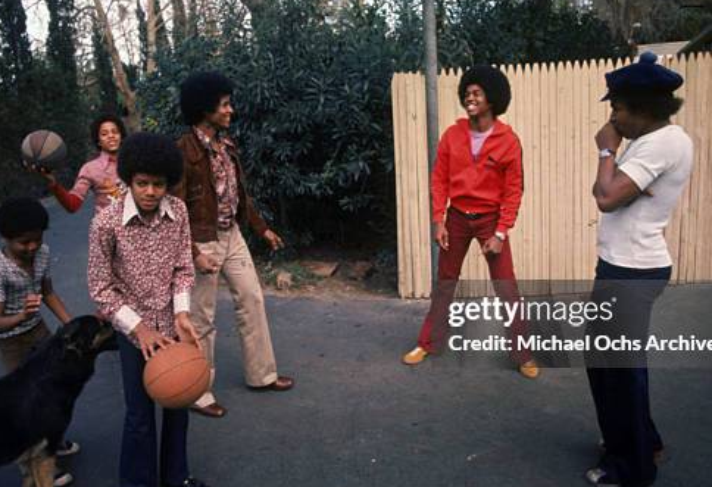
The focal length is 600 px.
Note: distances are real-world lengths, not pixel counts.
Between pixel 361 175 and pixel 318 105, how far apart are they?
82 centimetres

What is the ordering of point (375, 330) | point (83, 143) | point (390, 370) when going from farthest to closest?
point (83, 143), point (375, 330), point (390, 370)

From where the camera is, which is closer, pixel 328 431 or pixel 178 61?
pixel 328 431

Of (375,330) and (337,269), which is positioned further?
(337,269)

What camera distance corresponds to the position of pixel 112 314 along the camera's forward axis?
7.49ft

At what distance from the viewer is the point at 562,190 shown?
16.4ft

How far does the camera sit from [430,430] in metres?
3.11

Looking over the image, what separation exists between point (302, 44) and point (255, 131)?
94cm

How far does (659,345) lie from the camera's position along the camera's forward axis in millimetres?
2867

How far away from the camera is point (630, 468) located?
2.58 m

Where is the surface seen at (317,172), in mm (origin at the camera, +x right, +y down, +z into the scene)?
(-387, -702, 5888)

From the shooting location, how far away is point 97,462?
291cm

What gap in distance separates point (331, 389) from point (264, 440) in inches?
25.7

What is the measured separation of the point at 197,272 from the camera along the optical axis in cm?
327

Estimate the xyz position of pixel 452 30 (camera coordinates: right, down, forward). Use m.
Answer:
(1.00, -2.23, 6.15)

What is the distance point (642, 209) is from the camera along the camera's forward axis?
245cm

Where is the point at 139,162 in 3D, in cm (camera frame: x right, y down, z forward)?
(-84, -31, 227)

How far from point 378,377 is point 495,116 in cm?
178

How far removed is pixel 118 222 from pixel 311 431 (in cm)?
152

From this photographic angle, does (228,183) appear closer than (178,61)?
Yes

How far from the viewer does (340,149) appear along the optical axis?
5711mm

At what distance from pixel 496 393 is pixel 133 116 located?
618 cm

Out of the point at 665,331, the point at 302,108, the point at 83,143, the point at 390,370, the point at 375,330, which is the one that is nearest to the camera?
the point at 665,331
